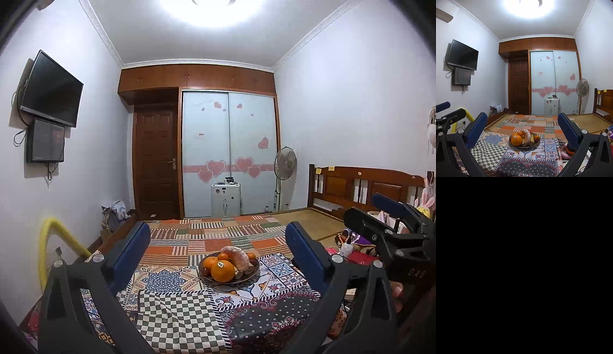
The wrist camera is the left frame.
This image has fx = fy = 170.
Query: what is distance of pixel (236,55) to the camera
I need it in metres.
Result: 2.1
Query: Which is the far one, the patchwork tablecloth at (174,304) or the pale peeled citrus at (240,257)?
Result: pale peeled citrus
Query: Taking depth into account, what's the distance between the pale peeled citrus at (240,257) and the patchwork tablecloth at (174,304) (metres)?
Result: 0.2
